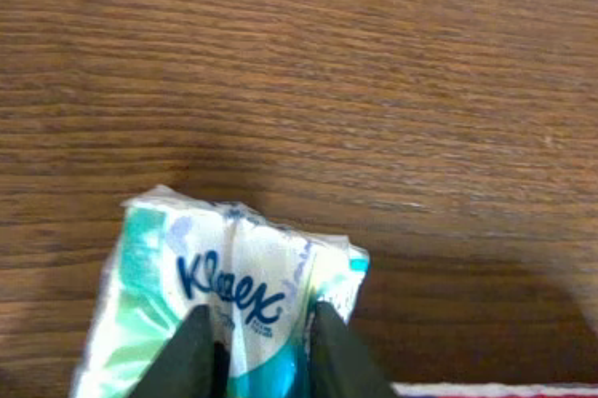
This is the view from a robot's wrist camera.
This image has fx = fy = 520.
- fingertips to the teal wipes packet under 3 cm?
- yes
